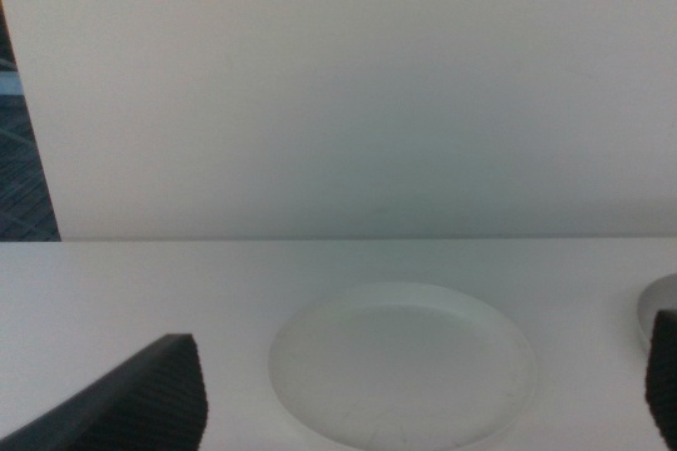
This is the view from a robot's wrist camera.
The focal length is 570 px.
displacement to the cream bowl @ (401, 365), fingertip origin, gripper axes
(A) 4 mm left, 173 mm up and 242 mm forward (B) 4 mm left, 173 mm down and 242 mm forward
B
